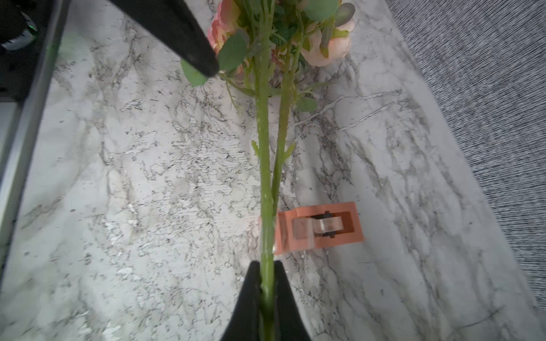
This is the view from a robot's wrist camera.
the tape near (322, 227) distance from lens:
0.214 meters
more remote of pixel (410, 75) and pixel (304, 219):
pixel (410, 75)
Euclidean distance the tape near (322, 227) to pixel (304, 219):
0.021 meters
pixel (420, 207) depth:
0.331 meters
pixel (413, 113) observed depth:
0.411 meters
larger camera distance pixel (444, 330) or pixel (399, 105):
pixel (399, 105)
